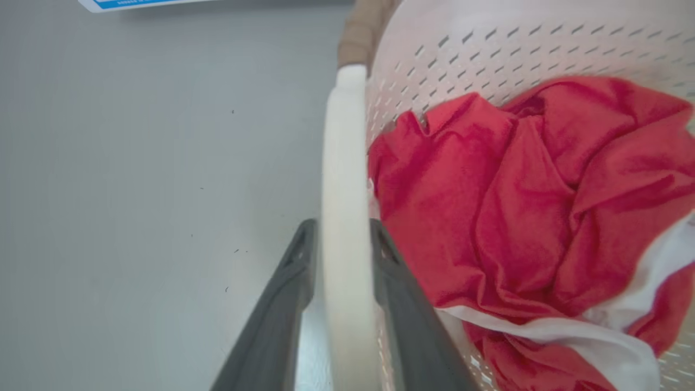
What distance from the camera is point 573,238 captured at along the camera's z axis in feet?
0.482

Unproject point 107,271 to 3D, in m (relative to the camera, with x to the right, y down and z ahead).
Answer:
(-0.197, 0.069, 0.211)

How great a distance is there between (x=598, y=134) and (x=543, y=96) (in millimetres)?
40

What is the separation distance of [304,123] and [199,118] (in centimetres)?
8.8

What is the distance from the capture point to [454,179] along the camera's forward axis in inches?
7.24

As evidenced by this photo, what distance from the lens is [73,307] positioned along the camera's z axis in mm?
209

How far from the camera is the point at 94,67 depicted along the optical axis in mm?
218

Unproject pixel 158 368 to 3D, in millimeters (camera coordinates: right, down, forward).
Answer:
(-152, 147, 206)

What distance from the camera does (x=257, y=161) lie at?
0.217m

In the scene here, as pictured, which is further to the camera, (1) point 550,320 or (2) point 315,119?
(2) point 315,119

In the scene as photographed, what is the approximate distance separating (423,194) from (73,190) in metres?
0.285

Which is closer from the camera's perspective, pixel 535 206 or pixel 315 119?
pixel 535 206

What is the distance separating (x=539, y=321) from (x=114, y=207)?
31.2cm

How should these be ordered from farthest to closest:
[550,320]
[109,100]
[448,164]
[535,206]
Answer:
[109,100] → [448,164] → [535,206] → [550,320]

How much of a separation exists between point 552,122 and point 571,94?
0.022m

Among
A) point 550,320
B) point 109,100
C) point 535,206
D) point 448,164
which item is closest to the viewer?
point 550,320

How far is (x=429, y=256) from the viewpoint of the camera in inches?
7.07

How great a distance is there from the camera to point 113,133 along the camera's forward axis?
0.216 m

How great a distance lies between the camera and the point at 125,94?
218 millimetres

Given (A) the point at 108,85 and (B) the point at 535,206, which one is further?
(A) the point at 108,85

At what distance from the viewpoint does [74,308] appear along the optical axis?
8.22 inches

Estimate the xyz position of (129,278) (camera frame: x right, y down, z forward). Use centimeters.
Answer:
(-17.7, 7.5, 21.1)

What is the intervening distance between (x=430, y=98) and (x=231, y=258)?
19.5 centimetres
